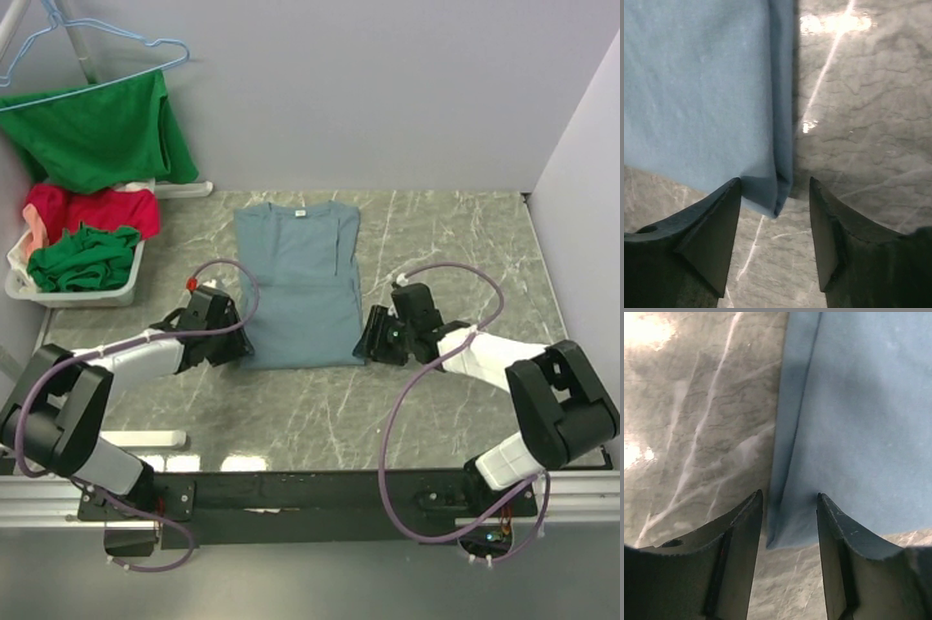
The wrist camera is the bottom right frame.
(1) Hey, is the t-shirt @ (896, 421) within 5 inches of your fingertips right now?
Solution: yes
